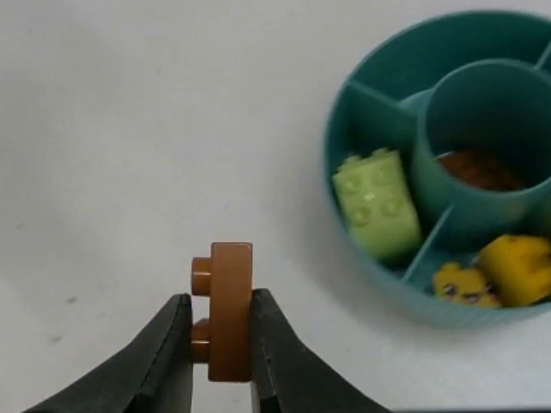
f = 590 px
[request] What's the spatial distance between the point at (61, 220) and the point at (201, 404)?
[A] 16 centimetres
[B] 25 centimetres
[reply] [A] 16 centimetres
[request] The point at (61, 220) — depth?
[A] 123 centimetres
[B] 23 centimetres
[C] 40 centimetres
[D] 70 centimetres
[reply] [C] 40 centimetres
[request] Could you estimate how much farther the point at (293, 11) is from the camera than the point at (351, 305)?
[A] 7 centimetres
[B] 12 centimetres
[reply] [A] 7 centimetres
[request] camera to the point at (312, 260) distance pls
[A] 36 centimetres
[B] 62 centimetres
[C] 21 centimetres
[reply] [A] 36 centimetres
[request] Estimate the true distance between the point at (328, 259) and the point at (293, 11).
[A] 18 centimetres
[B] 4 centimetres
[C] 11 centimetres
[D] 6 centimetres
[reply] [A] 18 centimetres
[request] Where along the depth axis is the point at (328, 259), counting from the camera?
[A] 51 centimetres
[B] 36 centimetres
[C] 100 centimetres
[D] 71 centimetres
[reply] [B] 36 centimetres
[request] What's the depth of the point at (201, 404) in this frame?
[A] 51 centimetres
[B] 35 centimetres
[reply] [B] 35 centimetres
